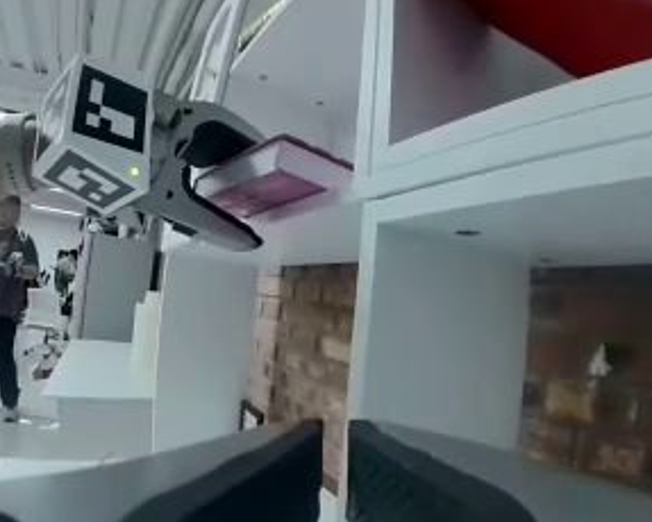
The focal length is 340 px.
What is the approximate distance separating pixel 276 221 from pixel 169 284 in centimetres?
55.6

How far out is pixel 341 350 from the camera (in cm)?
69.2

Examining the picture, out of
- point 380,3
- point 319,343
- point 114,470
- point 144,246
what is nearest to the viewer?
point 114,470

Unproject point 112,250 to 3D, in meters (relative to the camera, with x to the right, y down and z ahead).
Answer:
(-1.661, -0.077, 2.453)

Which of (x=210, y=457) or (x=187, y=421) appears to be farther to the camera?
(x=187, y=421)

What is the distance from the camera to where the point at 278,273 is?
3.149 ft

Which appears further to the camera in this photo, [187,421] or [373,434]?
[187,421]

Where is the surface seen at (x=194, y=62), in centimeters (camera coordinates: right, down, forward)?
(-80.2, -119.5, 184.5)

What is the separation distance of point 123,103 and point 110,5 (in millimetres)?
2556

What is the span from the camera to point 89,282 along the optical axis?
2336 millimetres

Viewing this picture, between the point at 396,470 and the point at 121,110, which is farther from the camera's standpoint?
the point at 121,110

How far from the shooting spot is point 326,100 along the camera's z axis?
64.1 centimetres

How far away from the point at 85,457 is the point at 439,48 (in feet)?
5.21

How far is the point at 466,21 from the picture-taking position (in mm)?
276

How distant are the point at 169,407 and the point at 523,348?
0.77 metres

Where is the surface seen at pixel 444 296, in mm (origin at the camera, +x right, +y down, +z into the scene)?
(85, 26, 239)

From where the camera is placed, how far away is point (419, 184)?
18.3cm

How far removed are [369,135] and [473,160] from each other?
0.294 ft

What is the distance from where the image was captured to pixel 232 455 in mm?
80

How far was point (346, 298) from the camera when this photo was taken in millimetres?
702

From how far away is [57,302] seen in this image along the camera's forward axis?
3.99 metres

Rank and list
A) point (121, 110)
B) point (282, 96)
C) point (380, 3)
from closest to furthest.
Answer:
point (121, 110) → point (380, 3) → point (282, 96)

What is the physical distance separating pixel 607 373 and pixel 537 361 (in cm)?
8.7
